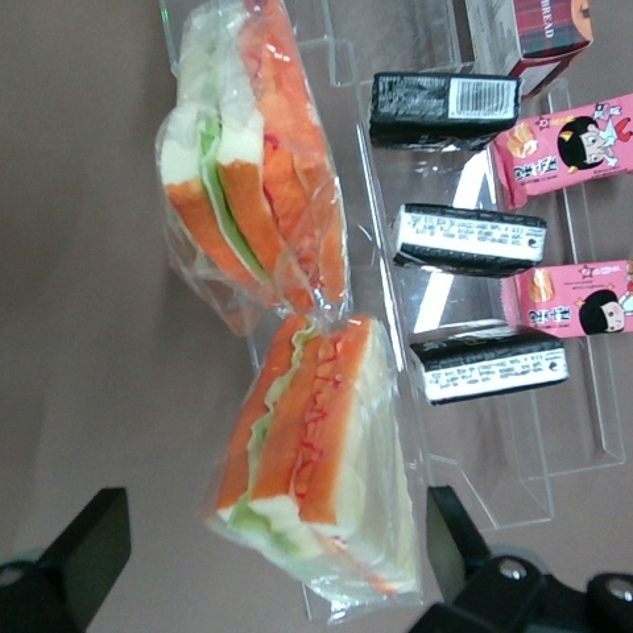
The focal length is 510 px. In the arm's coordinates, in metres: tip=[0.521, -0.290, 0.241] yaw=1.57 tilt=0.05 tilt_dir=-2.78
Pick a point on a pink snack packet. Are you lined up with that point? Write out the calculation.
Pink snack packet: at (550, 152)
Spot straight below the gripper: (282, 491)
Offset right in the picture ≈ 0.161 m
Offset up in the picture ≈ 0.144 m
Picture right, in the arm's axes = (cos(yaw), sin(yaw)) = (cos(1.57), sin(1.57)) = (0.001, 1.000)
Picture up, in the arm's axes = (-sin(yaw), cos(yaw)) = (-1.000, 0.001)
Move = offset right × picture right + offset up × picture up = 0.161 × (0.001, 1.000) + 0.144 × (-1.000, 0.001) = (-0.144, 0.161) m
Target = tip + move = (0.521, -0.290) + (-0.144, 0.161) = (0.377, -0.129) m
Length of the move = √((-0.144)² + 0.161²) = 0.216 m
Lined up (within 0.02 m)? 0.216 ≥ 0.02, so no
